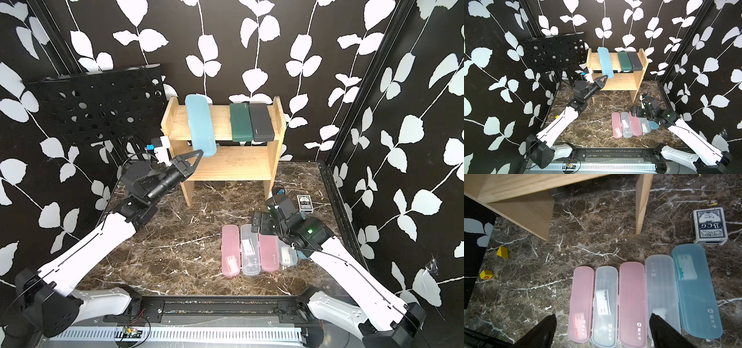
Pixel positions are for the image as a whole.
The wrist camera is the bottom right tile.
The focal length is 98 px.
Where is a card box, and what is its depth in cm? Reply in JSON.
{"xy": [709, 225], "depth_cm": 26.7}
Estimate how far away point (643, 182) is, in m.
0.17
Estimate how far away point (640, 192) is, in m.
0.20
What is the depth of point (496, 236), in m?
0.54
